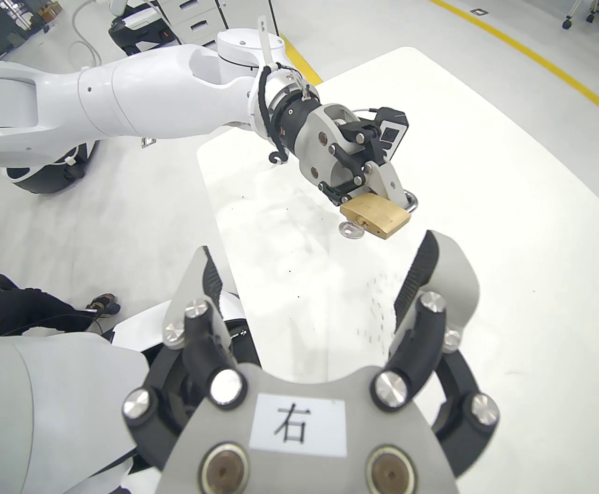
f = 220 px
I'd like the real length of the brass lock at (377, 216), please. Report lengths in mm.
~48 mm.
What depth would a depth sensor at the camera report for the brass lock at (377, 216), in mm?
~169 mm.
